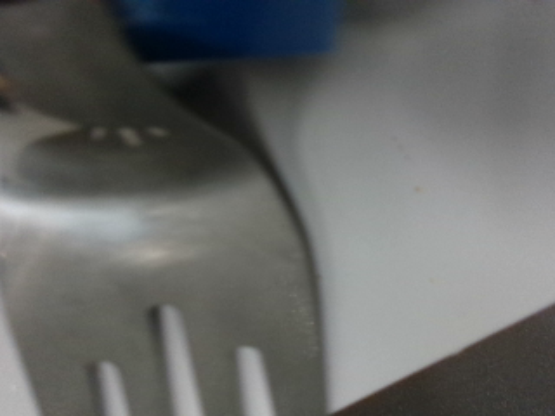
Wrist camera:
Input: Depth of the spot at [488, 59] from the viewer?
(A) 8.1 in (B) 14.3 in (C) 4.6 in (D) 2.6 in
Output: (D) 2.6 in
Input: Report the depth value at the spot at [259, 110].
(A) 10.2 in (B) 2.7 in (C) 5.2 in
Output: (B) 2.7 in
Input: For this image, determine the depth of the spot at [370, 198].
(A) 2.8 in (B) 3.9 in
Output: (A) 2.8 in
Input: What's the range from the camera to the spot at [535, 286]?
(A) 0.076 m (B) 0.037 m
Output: (A) 0.076 m
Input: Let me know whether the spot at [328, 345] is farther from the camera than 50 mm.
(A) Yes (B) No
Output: (A) Yes
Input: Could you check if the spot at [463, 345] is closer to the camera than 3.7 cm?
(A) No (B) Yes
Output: (A) No
